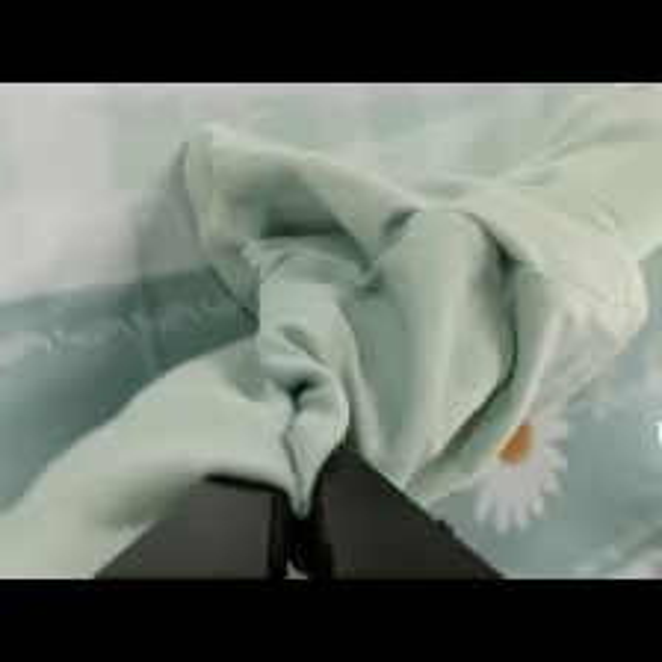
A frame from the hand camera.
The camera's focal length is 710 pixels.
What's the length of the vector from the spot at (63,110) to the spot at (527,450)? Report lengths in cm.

35.4 cm

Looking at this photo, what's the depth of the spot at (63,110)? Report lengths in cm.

30.6 cm

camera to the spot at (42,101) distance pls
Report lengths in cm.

30.1 cm

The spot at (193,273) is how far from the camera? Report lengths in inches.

13.4 in

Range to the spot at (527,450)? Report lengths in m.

0.481 m

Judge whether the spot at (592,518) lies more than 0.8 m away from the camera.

nope

